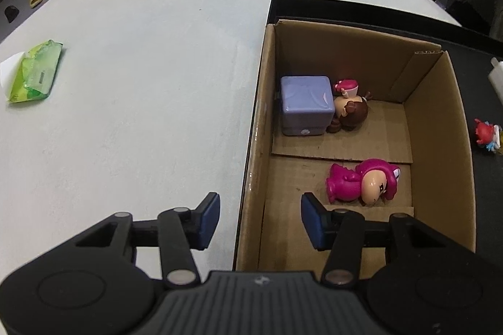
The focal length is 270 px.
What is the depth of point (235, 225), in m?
0.23
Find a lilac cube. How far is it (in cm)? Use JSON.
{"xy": [305, 105], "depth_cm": 21.4}
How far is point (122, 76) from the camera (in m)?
0.30
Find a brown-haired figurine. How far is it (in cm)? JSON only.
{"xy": [351, 106], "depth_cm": 22.3}
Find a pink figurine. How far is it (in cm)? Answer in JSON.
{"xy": [365, 182], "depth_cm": 20.6}
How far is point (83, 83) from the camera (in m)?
0.30
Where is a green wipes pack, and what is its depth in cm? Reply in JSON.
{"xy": [34, 72], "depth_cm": 28.0}
